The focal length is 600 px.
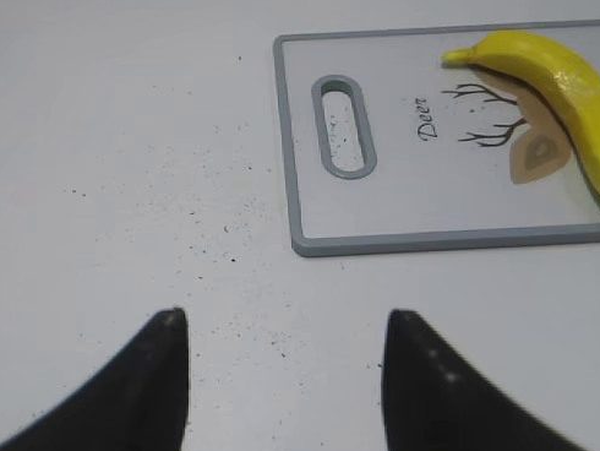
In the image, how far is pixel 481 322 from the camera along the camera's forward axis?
36.3 centimetres

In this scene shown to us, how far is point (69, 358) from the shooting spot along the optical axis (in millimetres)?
344

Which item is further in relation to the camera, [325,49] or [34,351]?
[325,49]

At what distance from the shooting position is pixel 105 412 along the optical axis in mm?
82

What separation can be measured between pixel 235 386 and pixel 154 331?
0.242 meters

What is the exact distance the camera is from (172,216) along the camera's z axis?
15.88 inches

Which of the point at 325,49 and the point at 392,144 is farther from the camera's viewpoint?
the point at 325,49

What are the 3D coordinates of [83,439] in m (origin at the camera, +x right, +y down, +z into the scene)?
(-0.027, 0.026, 0.075)

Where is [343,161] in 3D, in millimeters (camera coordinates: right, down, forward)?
(31, -46, 428)

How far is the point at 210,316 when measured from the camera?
0.361 meters

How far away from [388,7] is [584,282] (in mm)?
297

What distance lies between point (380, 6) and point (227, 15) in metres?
0.139

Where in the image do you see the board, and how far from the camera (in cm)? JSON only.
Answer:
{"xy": [303, 164], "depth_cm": 42.6}

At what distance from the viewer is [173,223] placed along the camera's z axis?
400 mm

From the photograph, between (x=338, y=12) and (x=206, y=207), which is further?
(x=338, y=12)

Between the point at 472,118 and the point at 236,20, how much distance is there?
226 mm

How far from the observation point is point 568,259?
390 millimetres

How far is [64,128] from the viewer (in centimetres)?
44.9
